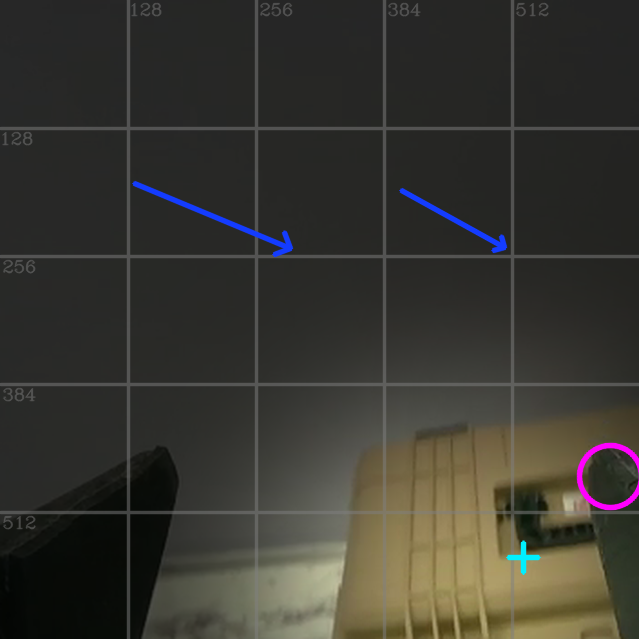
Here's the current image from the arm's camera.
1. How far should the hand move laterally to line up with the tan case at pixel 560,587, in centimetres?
Right: 11.8 cm.
